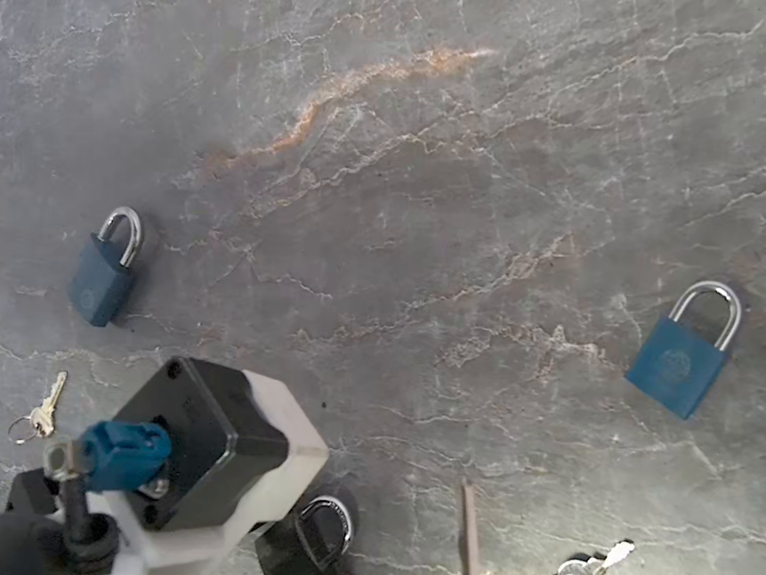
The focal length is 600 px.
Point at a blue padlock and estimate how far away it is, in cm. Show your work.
Pixel: (674, 369)
Edges: (655, 399), (728, 285)
Size in the image = √((728 − 655)² + (399 − 285)²) = 135 px
Real size ≈ 4.3 cm
Distance = focal length × real size ÷ size in the image = 600 × 4.3 ÷ 135 = 19.1 cm
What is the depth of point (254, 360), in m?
0.295
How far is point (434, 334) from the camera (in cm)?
25.1
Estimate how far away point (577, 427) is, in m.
0.222
